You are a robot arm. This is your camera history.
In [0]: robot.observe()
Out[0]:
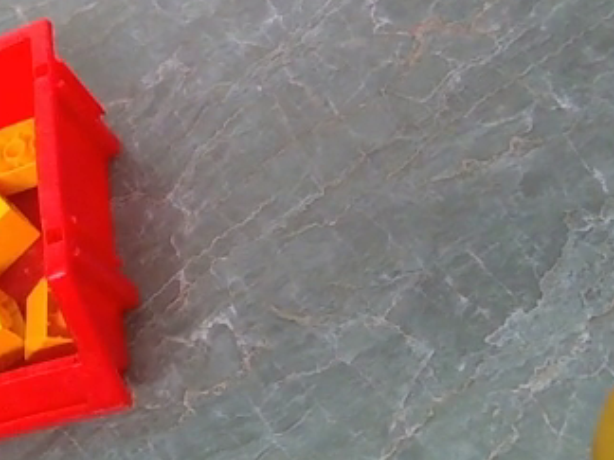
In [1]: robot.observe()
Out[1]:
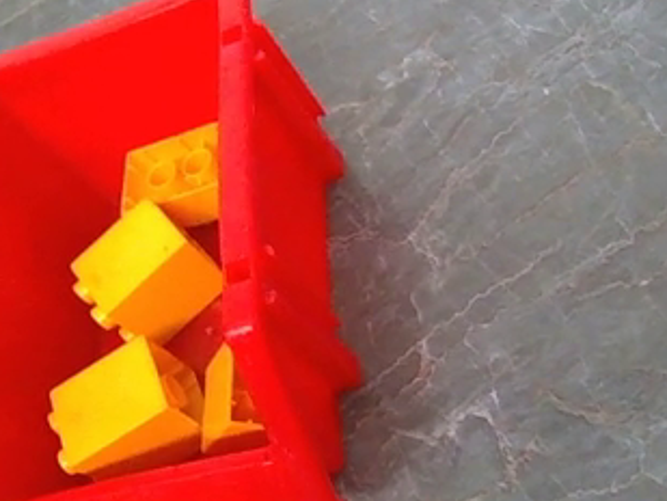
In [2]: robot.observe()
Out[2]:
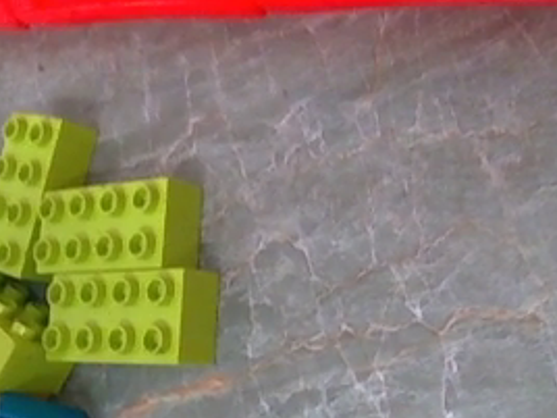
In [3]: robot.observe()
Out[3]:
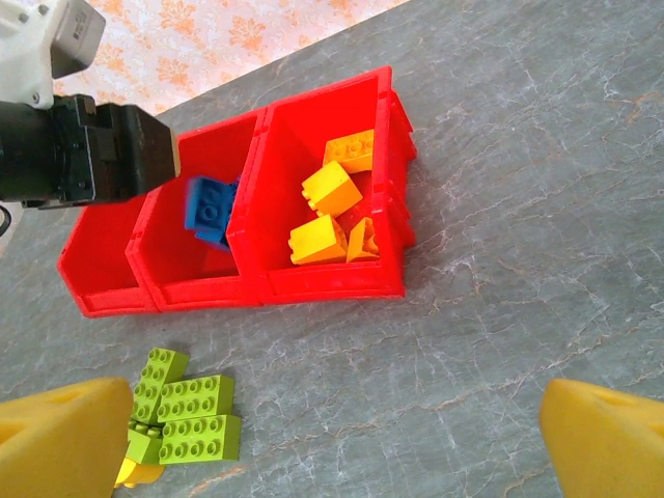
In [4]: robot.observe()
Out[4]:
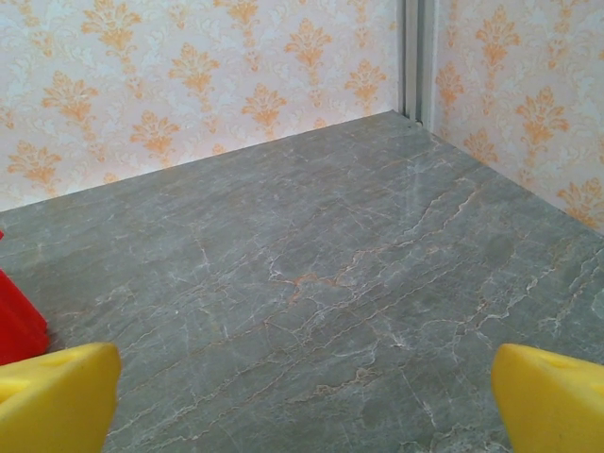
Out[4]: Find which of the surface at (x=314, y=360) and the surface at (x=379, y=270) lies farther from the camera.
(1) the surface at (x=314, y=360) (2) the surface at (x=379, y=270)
(2)

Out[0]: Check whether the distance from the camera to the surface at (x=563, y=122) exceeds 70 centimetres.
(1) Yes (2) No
(2)

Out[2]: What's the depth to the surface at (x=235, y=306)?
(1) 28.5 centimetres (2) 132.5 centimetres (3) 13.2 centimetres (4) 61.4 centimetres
(1)

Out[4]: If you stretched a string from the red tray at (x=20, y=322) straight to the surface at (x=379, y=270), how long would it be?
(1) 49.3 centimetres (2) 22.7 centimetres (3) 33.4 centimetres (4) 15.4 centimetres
(2)

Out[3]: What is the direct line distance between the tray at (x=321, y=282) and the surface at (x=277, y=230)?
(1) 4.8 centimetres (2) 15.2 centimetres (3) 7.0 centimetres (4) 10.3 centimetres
(3)

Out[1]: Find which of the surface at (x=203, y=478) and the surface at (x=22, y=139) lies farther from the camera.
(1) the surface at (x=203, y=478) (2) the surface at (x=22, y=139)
(2)

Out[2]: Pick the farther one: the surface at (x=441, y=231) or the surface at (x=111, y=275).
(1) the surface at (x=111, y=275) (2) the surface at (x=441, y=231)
(1)

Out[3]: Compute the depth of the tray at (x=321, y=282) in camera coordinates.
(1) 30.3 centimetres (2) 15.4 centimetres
(1)

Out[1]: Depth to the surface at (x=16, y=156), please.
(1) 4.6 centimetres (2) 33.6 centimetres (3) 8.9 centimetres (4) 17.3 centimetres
(2)

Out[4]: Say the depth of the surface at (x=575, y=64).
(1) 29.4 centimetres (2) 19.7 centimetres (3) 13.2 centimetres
(1)

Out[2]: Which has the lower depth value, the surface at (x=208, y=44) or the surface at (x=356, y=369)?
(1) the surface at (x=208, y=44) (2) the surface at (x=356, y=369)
(2)

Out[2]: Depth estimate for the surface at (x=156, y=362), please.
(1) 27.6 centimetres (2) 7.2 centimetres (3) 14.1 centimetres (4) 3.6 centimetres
(1)

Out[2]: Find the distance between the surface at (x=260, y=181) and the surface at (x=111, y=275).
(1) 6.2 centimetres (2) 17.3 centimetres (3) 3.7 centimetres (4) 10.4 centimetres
(1)

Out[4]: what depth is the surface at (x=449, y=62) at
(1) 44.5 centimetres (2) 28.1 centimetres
(1)

